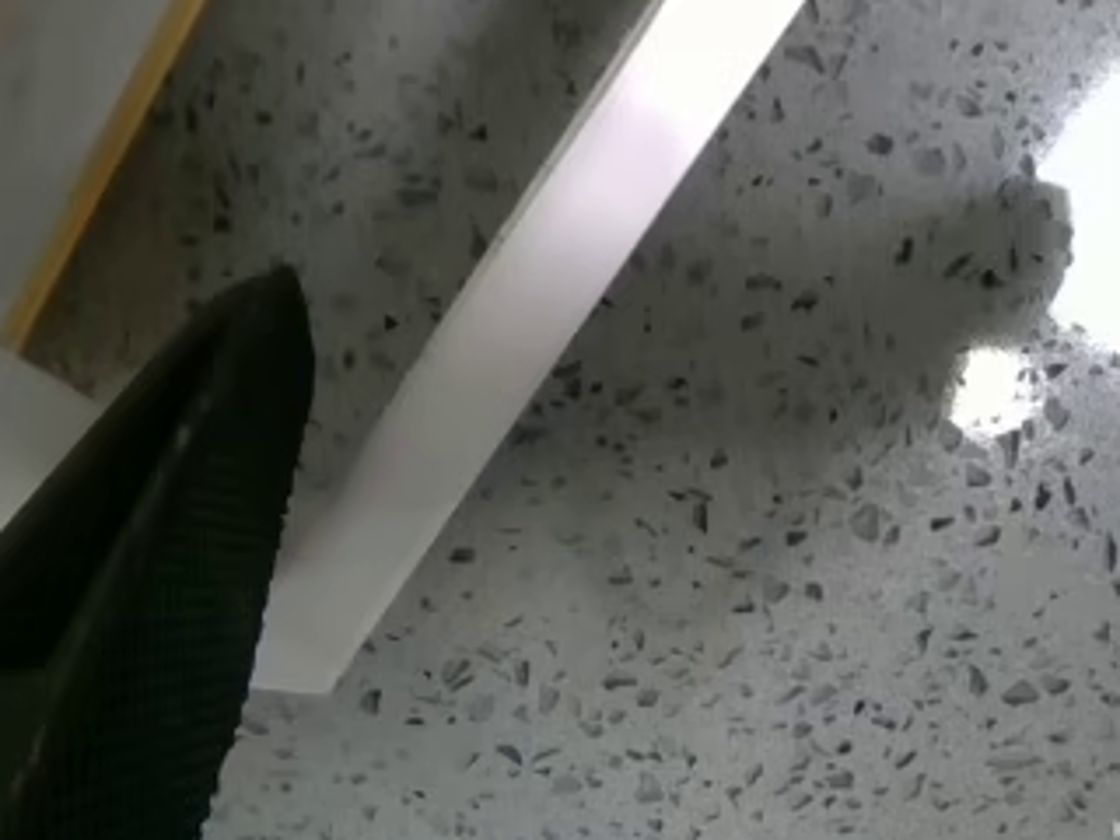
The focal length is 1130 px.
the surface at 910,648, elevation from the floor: 0.00m
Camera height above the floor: 0.15m
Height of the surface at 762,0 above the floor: 0.04m
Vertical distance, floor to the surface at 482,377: 0.04m
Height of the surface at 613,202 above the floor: 0.04m
